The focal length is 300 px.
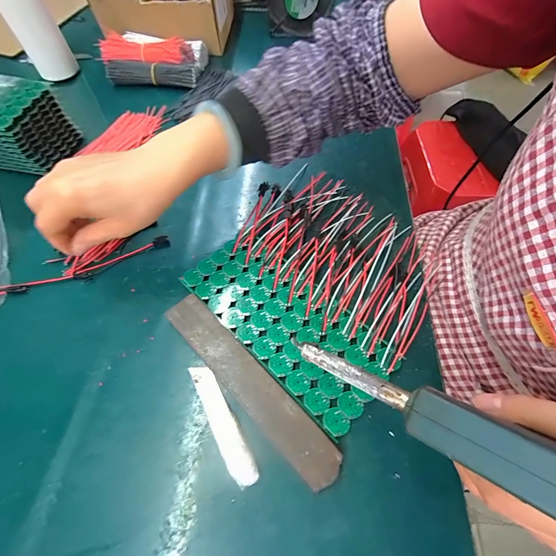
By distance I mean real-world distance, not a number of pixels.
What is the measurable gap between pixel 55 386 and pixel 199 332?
0.14m

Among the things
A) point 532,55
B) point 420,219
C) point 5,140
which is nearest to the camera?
point 532,55

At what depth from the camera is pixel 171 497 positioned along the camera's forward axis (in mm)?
232

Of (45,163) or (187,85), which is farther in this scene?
(187,85)

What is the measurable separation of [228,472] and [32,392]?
19.6cm

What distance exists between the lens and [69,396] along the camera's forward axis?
0.27m

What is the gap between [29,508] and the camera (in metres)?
0.23

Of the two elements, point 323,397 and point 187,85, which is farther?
point 187,85

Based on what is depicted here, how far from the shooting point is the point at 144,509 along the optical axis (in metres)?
0.23

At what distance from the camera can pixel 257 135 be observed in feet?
0.92

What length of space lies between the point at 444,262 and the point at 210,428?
324mm

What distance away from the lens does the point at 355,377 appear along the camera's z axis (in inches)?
7.84

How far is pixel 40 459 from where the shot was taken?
0.24 m

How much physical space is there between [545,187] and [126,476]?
0.36 m

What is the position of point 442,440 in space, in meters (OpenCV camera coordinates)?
(0.085, 0.084, 0.156)

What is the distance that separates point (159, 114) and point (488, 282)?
505 millimetres

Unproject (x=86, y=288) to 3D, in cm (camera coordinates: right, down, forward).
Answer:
(-20.6, 1.1, 32.4)

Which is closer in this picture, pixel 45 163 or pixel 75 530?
pixel 75 530

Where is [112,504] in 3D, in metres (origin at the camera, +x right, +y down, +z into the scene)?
(-0.128, 0.175, 0.232)

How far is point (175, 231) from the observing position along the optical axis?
36.1 cm

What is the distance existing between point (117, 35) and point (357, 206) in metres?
0.54

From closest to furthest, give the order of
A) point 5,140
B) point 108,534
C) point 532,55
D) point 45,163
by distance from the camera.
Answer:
point 108,534 < point 532,55 < point 5,140 < point 45,163

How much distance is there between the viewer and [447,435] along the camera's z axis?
6.11 inches
